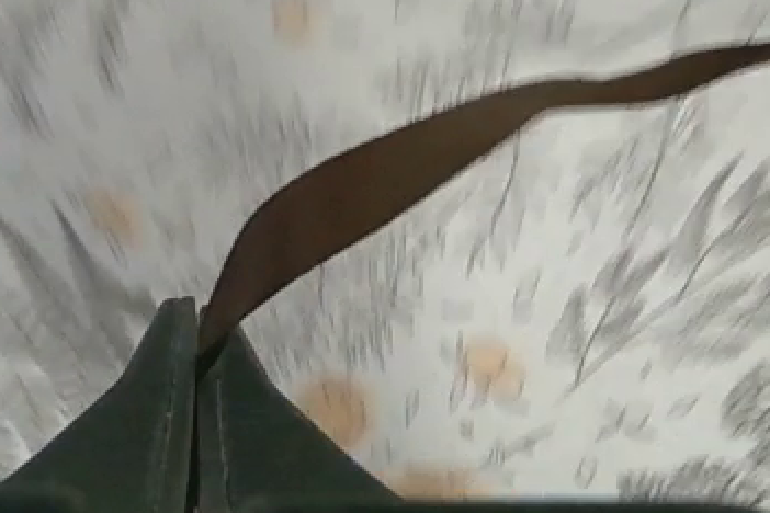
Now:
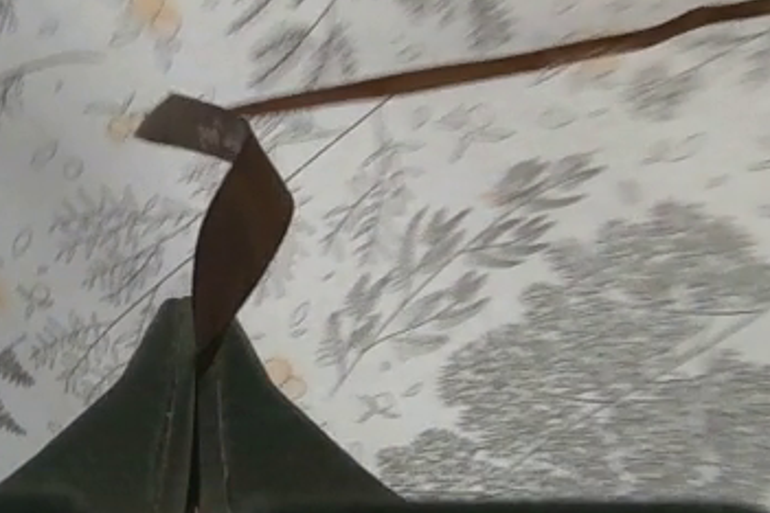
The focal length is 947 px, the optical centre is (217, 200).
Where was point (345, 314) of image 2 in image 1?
[584, 297]
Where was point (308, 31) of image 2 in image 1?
out of view
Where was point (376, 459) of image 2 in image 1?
[604, 480]
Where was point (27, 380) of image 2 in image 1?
hidden
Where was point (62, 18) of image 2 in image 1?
out of view
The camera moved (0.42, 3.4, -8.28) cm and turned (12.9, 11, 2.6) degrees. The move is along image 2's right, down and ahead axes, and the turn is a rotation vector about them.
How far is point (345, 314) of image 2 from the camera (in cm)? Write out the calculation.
Same point in image 1: (584, 297)
Lens distortion: small
With the camera's turn undone = (584, 297) rotated by (-12.9, -11, -2.6) degrees = (407, 497)
Shift in y = 497 − 314 = 183 px
Pixels from centre = 497 − 200 = 297 px
Depth = (focal length × move down − pixels from centre × move ahead) ÷ shift = (947 × 3.4 − 297 × (-8.28)) ÷ 183 = (3219.8 − (-2459.16)) ÷ 183 = 5678.96 ÷ 183 = 31.0 cm
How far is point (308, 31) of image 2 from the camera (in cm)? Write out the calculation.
Same point in image 1: out of view, so can't triangulate
Depth ≈ 30.4 cm
